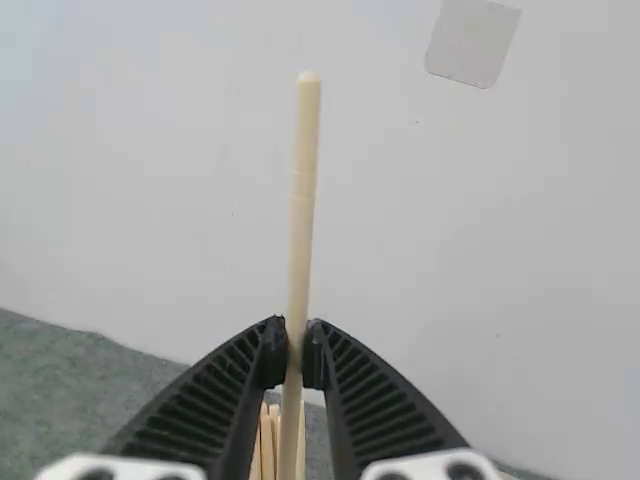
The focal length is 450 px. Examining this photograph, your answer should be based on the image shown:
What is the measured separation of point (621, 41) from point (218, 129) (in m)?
0.312

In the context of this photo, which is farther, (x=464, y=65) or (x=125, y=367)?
(x=125, y=367)

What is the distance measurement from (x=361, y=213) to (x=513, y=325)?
0.163 meters

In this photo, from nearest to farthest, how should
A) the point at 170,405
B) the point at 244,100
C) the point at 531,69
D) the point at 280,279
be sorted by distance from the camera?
the point at 170,405 < the point at 531,69 < the point at 244,100 < the point at 280,279

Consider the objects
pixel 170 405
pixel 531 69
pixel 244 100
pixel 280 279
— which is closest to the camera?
pixel 170 405

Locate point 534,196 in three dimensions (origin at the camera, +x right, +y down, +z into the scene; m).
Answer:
(0.160, -0.034, 0.354)

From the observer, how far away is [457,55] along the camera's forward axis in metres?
0.335

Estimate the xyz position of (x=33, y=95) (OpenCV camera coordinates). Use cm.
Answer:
(-27.6, -13.5, 42.0)

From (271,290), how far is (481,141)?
0.753ft

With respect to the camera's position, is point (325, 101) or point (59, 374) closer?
point (325, 101)

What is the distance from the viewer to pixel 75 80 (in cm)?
40.6

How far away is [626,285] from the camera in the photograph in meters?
0.359

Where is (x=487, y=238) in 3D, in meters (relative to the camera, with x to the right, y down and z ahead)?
(0.130, -0.002, 0.373)

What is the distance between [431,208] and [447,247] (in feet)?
0.120

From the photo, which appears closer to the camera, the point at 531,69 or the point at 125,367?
the point at 531,69

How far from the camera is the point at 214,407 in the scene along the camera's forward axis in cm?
9.2

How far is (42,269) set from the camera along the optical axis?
0.484m

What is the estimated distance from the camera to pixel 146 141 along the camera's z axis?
0.411 m

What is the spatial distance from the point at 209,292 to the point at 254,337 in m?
0.348

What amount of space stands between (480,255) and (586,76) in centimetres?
15.2

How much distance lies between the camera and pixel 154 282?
0.460 metres

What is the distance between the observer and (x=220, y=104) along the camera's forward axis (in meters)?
0.385

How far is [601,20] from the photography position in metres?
0.308
